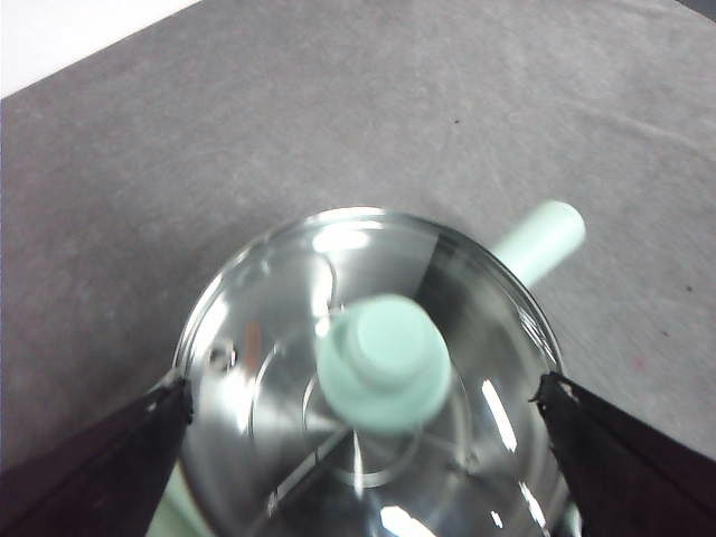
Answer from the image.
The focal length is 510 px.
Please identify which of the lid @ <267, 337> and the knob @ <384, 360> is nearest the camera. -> knob
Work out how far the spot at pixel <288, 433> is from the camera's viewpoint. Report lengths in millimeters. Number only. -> 213
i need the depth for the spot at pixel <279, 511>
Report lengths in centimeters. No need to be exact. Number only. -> 20
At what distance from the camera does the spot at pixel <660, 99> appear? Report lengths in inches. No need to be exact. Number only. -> 21
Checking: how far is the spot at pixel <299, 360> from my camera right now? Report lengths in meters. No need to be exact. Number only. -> 0.23
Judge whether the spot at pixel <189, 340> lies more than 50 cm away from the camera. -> Nope.
